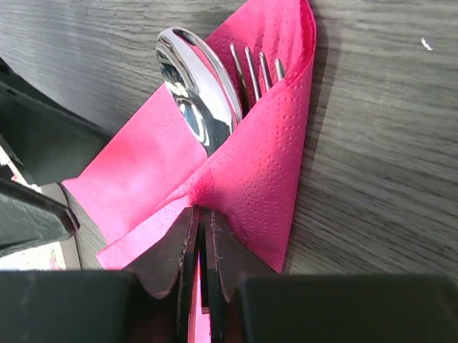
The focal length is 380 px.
Sweeping sideways from the photo's centre, which direction gets you to the edge without ever passing the napkin @ (154, 171), left or right?
Right.

After spinning the image a half circle, would the napkin @ (154, 171) lie right or left of centre?
Right.

